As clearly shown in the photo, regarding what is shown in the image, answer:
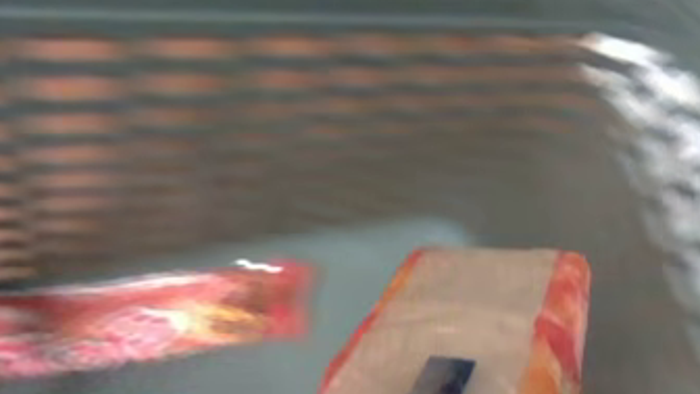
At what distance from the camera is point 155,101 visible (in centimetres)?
27.7

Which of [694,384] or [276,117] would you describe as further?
[694,384]

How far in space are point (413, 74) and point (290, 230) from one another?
161mm

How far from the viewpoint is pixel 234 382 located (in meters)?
0.412

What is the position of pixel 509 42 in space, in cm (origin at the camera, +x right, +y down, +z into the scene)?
(7.4, -7.2, 31.2)

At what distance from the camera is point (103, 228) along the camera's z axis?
0.358 m

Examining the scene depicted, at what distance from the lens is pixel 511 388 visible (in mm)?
69

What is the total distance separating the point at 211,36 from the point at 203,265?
0.648 ft

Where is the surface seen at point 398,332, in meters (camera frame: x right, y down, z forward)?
(0.006, 0.017, 0.084)

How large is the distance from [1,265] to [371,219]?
21.2 centimetres

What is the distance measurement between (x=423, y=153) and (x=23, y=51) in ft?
0.698

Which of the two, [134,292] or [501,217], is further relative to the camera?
[501,217]

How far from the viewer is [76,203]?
12.93 inches

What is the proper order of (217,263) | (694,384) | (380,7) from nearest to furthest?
1. (380,7)
2. (694,384)
3. (217,263)

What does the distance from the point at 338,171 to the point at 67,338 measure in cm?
16.2

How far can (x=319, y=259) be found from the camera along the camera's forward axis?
0.459m

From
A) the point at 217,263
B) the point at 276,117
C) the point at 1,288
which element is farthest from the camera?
the point at 217,263

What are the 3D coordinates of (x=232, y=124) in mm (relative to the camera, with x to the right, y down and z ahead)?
(-49, -31, 306)

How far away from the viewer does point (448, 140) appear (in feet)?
1.267

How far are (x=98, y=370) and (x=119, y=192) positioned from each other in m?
0.118

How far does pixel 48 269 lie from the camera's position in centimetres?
38.4

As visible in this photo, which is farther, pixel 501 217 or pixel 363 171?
pixel 501 217

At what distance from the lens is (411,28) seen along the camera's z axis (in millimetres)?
280
